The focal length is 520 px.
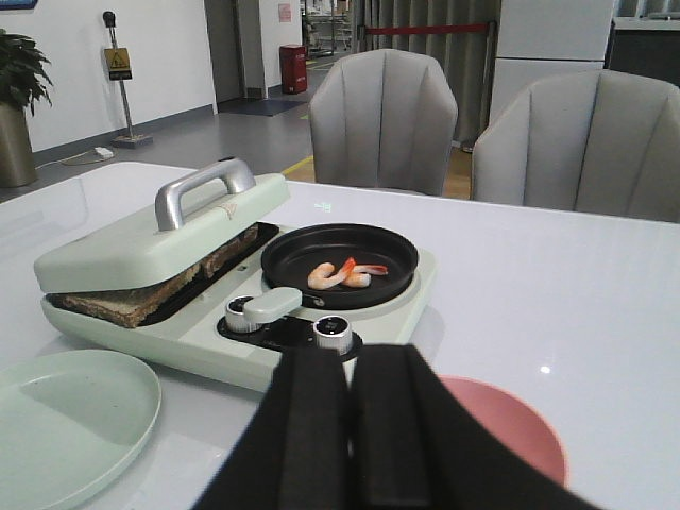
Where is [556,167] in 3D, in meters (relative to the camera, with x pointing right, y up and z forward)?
(0.527, 0.181, 1.268)

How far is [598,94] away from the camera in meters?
1.230

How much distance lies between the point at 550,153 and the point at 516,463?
131.0 cm

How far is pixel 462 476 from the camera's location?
0.069 metres

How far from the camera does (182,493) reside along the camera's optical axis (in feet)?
1.230

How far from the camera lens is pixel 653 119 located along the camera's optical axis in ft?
3.767

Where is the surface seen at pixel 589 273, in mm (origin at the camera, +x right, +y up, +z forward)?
(318, -39, 666)

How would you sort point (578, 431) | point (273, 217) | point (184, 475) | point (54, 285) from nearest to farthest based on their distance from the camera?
point (184, 475) → point (578, 431) → point (54, 285) → point (273, 217)

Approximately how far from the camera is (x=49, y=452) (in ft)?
1.339

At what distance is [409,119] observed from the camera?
1774 mm

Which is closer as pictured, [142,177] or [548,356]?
[548,356]

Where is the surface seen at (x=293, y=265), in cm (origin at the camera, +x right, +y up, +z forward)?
(-4.8, -2.5, 57.5)

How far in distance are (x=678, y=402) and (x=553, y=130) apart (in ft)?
3.031

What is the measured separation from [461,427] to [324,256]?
51.4 centimetres

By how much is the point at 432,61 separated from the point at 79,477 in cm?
167.7

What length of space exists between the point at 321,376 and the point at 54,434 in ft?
1.371

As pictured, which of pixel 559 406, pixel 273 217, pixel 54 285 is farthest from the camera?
pixel 273 217

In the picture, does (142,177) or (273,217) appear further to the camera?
(142,177)

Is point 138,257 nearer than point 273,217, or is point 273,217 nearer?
point 138,257

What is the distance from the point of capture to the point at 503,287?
0.638 m

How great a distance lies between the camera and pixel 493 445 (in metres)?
0.077

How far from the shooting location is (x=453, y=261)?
70.1cm

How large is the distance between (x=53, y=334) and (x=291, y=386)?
562 millimetres
